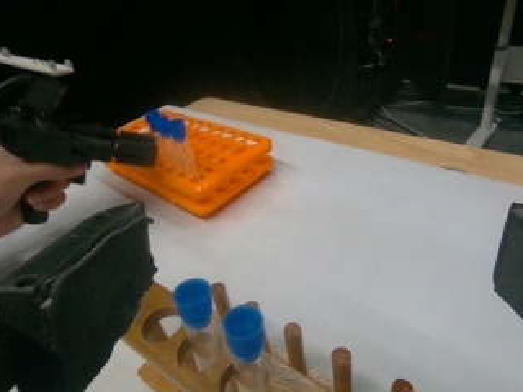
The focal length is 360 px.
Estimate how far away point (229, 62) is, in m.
1.672
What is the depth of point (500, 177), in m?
0.417
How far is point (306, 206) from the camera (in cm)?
39.2
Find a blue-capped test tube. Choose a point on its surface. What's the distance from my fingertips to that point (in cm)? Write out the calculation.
Where the fingertips would meet: pixel (313, 222), depth: about 11.2 cm
Blue-capped test tube: pixel (193, 301), depth: about 15.1 cm
Ahead = object depth - fingertip depth = 15.1 - 11.2 = 3.9 cm
Right of the fingertips: about -4.8 cm
Down from the fingertips: about 3.6 cm
Total distance = sqrt(ahead^2 + right^2 + down^2) = sqrt(3.9^2 + (-4.8)^2 + 3.6^2) = 7.2 cm
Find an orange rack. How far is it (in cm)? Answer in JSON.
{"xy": [234, 160], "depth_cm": 40.1}
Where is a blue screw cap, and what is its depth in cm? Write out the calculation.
Pixel: (244, 320)
Opposite edges: (244, 306), (244, 361)
Apparent span = 361 - 306 = 55 px
Real span: about 2.1 cm
Distance = focal length * real span / apparent span = 360 * 2.1 / 55 = 13.7 cm
